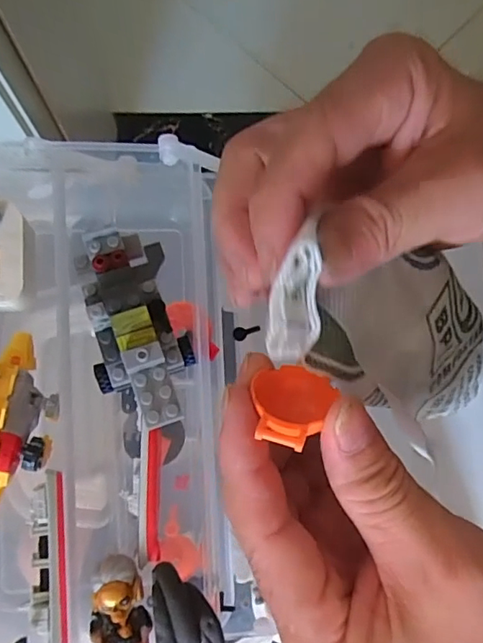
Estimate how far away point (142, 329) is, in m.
0.21
